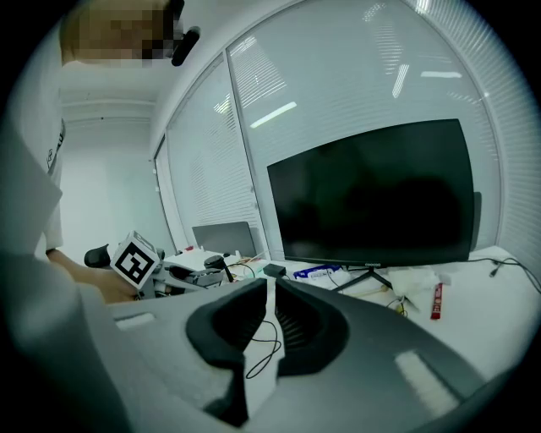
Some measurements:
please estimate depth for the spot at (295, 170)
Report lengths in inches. 15.4 in
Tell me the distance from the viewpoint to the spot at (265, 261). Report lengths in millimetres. 725 mm
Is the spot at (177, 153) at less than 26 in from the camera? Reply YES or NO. NO
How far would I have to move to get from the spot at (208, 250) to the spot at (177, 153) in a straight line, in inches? 44.3 in
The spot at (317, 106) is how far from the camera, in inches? 16.9 in
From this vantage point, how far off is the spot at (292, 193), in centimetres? 41.5 cm
